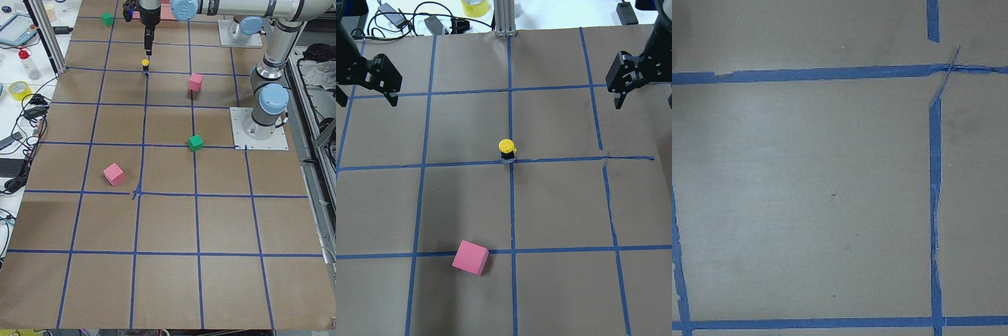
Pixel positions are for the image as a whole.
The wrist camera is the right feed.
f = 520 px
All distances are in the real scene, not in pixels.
* **measured distance point (x=842, y=300) to point (x=914, y=246):** 89 mm
* **depth to point (x=765, y=135):** 468 mm
* **point (x=914, y=246) depth:** 475 mm
